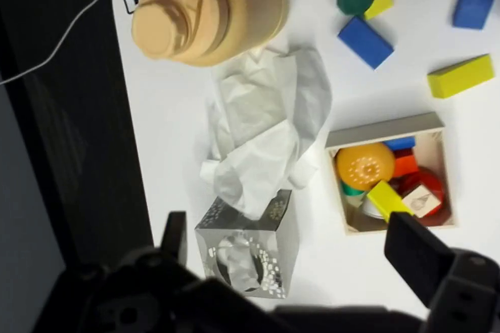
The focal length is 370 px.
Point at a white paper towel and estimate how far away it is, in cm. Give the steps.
Location: (269, 107)
Opposite edges: (257, 218), (274, 53)
Span in pixels = √((274 − 257)² + (218 − 53)²) = 166 px
Real span ≈ 20.8 cm
Depth = focal length × real span ÷ span in pixels = 370 × 20.8 ÷ 166 = 46.4 cm
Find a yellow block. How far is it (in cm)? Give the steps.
Location: (451, 80)
Opposite edges: (457, 63), (466, 89)
Span in pixels = √((466 − 457)² + (89 − 63)²) = 28 px
Real span ≈ 3.1 cm
Depth = focal length × real span ÷ span in pixels = 370 × 3.1 ÷ 28 = 41.0 cm
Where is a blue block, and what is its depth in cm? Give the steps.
Location: (368, 44)
Opposite edges: (346, 24), (384, 59)
Span in pixels = √((384 − 346)² + (59 − 24)²) = 52 px
Real span ≈ 6.1 cm
Depth = focal length × real span ÷ span in pixels = 370 × 6.1 ÷ 52 = 43.4 cm
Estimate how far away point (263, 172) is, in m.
0.48
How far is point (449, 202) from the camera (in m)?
0.45
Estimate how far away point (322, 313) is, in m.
0.10
